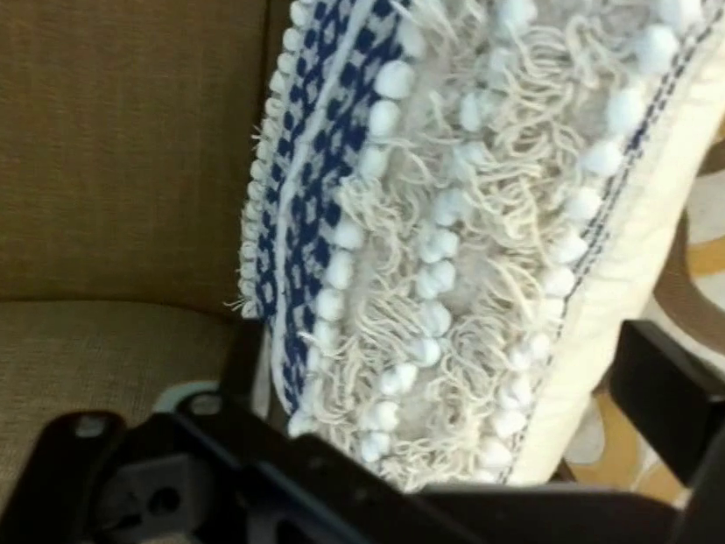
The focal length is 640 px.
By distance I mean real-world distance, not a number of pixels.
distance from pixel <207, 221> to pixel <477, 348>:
46.7 centimetres
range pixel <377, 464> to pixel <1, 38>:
51.4 centimetres
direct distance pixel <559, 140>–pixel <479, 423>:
12.6 centimetres
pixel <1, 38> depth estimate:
56.0 centimetres
